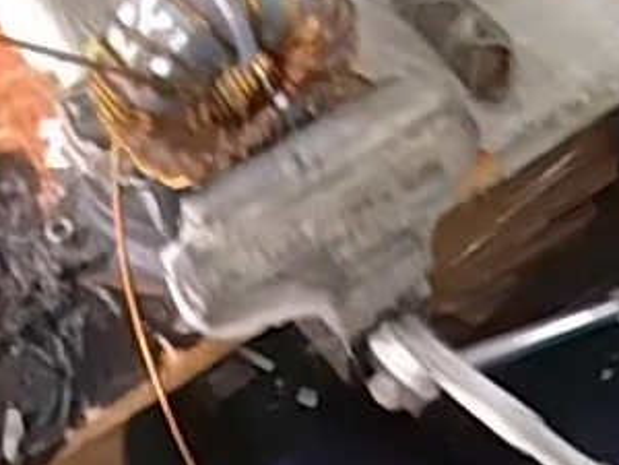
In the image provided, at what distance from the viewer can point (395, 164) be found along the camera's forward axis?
361 millimetres

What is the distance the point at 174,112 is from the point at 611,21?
0.28 metres

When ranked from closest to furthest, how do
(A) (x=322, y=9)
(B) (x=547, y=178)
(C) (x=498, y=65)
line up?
(A) (x=322, y=9), (C) (x=498, y=65), (B) (x=547, y=178)

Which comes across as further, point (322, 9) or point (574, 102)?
point (574, 102)

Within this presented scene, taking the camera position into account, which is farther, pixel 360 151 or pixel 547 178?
pixel 547 178

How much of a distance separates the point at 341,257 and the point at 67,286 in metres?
0.17

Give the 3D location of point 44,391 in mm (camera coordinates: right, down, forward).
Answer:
(-104, 62, 469)

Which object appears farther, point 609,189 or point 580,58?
point 609,189

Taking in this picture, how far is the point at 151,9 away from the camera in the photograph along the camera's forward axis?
0.33 metres

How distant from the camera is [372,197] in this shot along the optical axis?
0.36 meters

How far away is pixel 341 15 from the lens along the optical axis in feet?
1.13

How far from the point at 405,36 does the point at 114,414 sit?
0.22 metres

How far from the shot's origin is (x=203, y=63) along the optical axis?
32.4 centimetres

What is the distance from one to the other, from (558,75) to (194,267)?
245 mm

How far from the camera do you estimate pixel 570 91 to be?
20.61 inches

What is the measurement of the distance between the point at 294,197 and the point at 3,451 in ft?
0.57

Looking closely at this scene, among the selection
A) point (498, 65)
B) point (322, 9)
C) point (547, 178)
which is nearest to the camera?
point (322, 9)

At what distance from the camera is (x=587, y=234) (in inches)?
47.22

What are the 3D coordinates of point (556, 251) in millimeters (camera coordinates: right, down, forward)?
(258, 19, 1217)

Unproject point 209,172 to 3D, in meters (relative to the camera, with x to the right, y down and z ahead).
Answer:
(-0.030, -0.018, 0.355)

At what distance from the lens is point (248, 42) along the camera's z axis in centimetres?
32.1

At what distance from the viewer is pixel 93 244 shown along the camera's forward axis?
0.49 m
